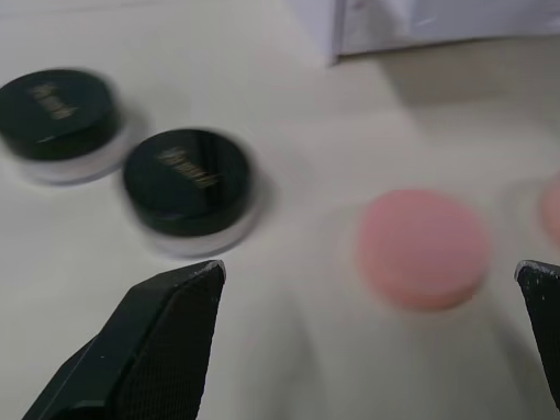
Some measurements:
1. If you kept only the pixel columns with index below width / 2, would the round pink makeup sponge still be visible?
No.
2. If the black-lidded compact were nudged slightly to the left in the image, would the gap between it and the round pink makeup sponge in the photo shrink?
No.
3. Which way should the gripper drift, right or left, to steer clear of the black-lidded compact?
Right.
